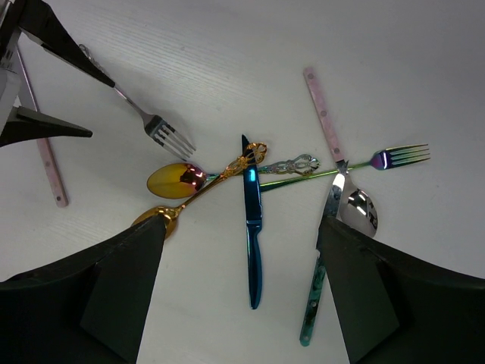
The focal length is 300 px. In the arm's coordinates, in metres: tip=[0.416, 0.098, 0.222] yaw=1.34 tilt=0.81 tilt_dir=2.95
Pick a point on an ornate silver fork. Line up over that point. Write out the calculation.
Ornate silver fork: at (159, 129)
Where the gripper would land: (250, 190)
Gap right in the image: about -0.107 m
Gap up in the image: about 0.075 m
Image right, in the arm's axes = (cos(yaw), sin(yaw)) = (cos(1.34), sin(1.34)) = (0.229, 0.973)
Image up, in the arm's axes = (-sin(yaw), cos(yaw)) = (-0.973, 0.229)
Move = gap right * image right + gap up * image up = -0.107 * (0.229, 0.973) + 0.075 * (-0.973, 0.229) = (-0.097, -0.087) m
New position = tip + move = (0.416, 0.098) + (-0.097, -0.087) = (0.319, 0.011) m
Distance to move = sqrt((-0.097)^2 + (-0.087)^2) = 0.130 m
Lined up before moving (within 0.02 m)? 0.130 >= 0.02, so no
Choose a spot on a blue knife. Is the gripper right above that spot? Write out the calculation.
Blue knife: at (250, 174)
Where the gripper would land: (250, 190)
Gap right in the image: about 0.001 m
Gap up in the image: about 0.019 m
Image right, in the arm's axes = (cos(yaw), sin(yaw)) = (cos(1.34), sin(1.34)) = (0.229, 0.973)
Image up, in the arm's axes = (-sin(yaw), cos(yaw)) = (-0.973, 0.229)
Move = gap right * image right + gap up * image up = 0.001 * (0.229, 0.973) + 0.019 * (-0.973, 0.229) = (-0.018, 0.005) m
New position = tip + move = (0.416, 0.098) + (-0.018, 0.005) = (0.398, 0.103) m
Distance to move = sqrt((-0.018)^2 + 0.005^2) = 0.019 m
Lined up (within 0.02 m)? 0.019 < 0.02, so yes
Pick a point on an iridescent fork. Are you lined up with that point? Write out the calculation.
Iridescent fork: at (396, 157)
Where the gripper would land: (250, 190)
Gap right in the image: about 0.174 m
Gap up in the image: about 0.038 m
Image right, in the arm's axes = (cos(yaw), sin(yaw)) = (cos(1.34), sin(1.34)) = (0.229, 0.973)
Image up, in the arm's axes = (-sin(yaw), cos(yaw)) = (-0.973, 0.229)
Move = gap right * image right + gap up * image up = 0.174 * (0.229, 0.973) + 0.038 * (-0.973, 0.229) = (0.003, 0.178) m
New position = tip + move = (0.416, 0.098) + (0.003, 0.178) = (0.419, 0.276) m
Distance to move = sqrt(0.003^2 + 0.178^2) = 0.178 m
Lined up (within 0.02 m)? 0.178 >= 0.02, so no
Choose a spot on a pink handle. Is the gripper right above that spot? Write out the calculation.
Pink handle: at (311, 77)
Where the gripper would land: (250, 190)
Gap right in the image: about 0.074 m
Gap up in the image: about 0.132 m
Image right, in the arm's axes = (cos(yaw), sin(yaw)) = (cos(1.34), sin(1.34)) = (0.229, 0.973)
Image up, in the arm's axes = (-sin(yaw), cos(yaw)) = (-0.973, 0.229)
Move = gap right * image right + gap up * image up = 0.074 * (0.229, 0.973) + 0.132 * (-0.973, 0.229) = (-0.111, 0.102) m
New position = tip + move = (0.416, 0.098) + (-0.111, 0.102) = (0.305, 0.200) m
Distance to move = sqrt((-0.111)^2 + 0.102^2) = 0.151 m
Lined up (within 0.02 m)? 0.151 >= 0.02, so no
